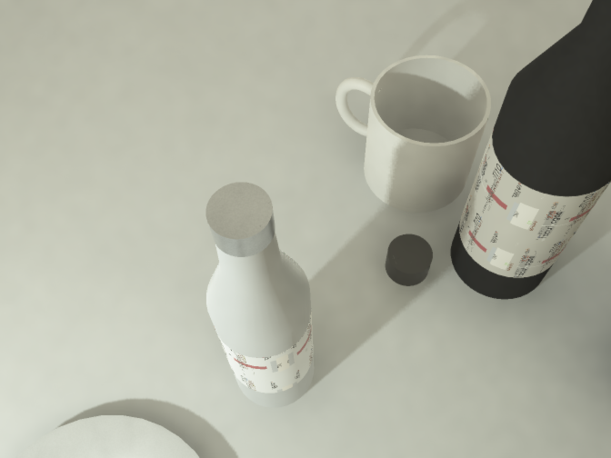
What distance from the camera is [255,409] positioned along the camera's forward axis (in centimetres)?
46.8

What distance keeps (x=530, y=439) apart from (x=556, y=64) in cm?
26.5

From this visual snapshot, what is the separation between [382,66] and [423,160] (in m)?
0.18

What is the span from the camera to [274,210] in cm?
55.3

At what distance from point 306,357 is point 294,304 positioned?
3.28 inches

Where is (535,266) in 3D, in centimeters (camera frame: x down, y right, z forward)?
(2.7, 16.4, 45.8)

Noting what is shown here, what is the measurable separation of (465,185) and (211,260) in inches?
9.06

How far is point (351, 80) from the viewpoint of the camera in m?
0.52

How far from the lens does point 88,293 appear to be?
20.37 inches

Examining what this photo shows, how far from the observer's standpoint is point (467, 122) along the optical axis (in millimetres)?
538

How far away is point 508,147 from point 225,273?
7.16 inches

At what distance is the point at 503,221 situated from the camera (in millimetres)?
420

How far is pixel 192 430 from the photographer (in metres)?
0.46

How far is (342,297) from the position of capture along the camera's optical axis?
0.51 m

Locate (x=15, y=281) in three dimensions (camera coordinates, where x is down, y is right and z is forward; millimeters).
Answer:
(44, -244, 525)

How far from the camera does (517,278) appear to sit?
0.47 m

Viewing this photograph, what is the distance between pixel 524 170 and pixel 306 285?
5.60 inches

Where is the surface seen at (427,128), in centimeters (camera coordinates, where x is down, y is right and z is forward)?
(-9.2, 11.1, 58.4)
